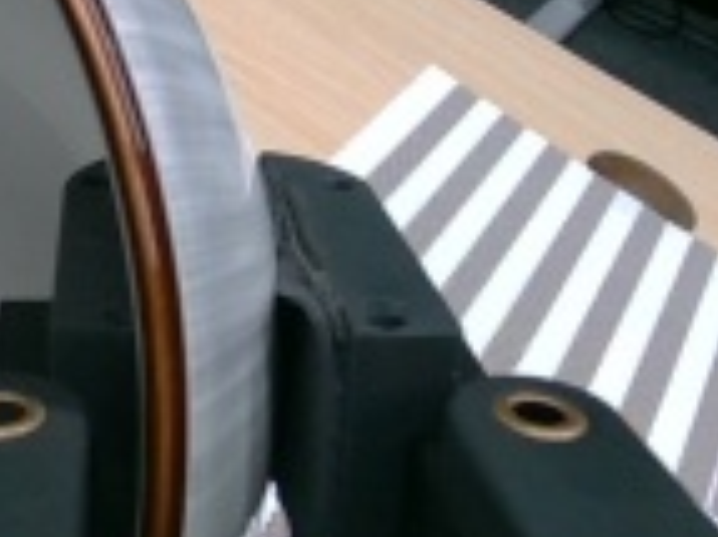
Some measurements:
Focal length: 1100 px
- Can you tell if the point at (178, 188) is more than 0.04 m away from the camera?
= yes
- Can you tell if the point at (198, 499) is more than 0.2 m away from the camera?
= no
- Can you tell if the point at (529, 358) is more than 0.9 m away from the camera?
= no
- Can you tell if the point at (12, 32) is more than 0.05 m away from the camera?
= yes
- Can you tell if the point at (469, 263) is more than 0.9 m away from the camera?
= no
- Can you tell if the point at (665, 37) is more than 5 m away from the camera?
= no
